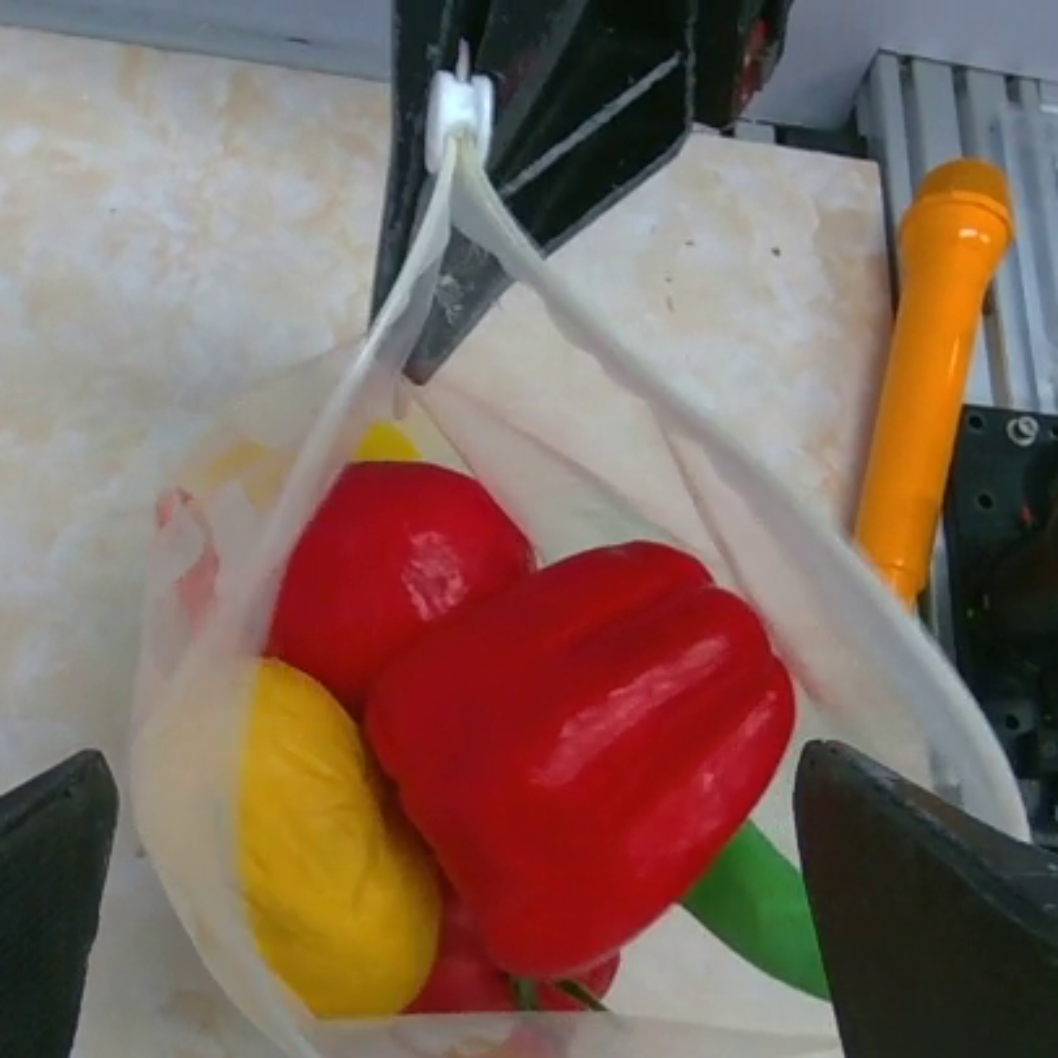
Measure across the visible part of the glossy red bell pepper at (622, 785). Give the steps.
Real size ≈ 7.3 cm
Opposite edges: (507, 588), (685, 892)
Size in the image = sqrt((685 - 507)^2 + (892 - 588)^2) = 352 px
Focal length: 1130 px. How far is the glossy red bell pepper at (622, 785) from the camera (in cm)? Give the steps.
Distance = focal length * real size / size in the image = 1130 * 7.3 / 352 = 23.4 cm
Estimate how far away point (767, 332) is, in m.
0.520
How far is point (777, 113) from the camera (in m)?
0.628
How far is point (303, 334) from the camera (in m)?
0.486
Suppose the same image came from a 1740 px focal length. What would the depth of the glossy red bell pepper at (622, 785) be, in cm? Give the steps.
Distance = focal length * real size / size in the image = 1740 * 7.3 / 352 = 36.1 cm
